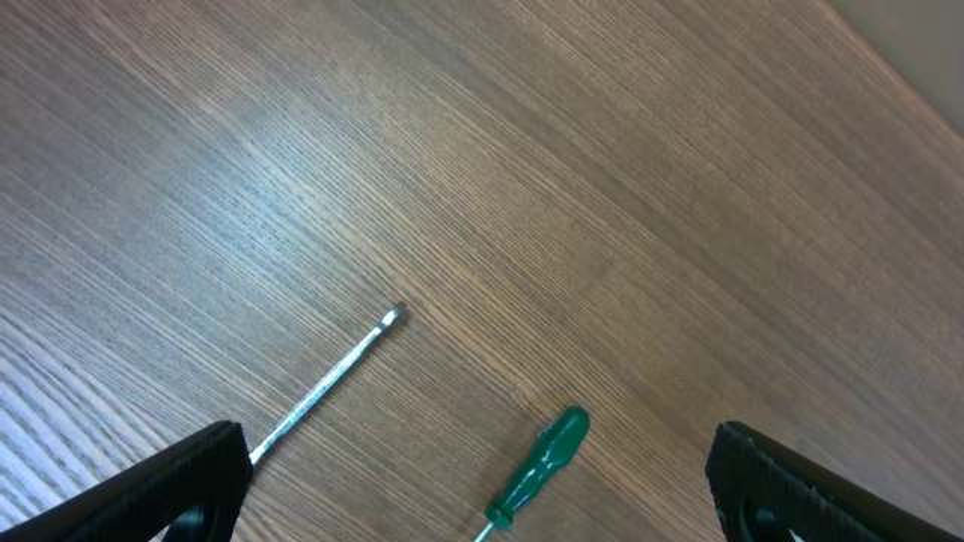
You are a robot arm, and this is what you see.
With x increasing rightward in the image, would sorting the list [the thin metal shaft at (393, 316), the green-handled screwdriver at (561, 437)] by descending x leave it unchanged? No.
In the camera view, is neither 'the gripper is right of the green-handled screwdriver at (561, 437)' nor 'the green-handled screwdriver at (561, 437) is left of the gripper' false? No.
If the photo were rotated 90 degrees clockwise, which would be further left: the thin metal shaft at (393, 316) or the green-handled screwdriver at (561, 437)? The green-handled screwdriver.
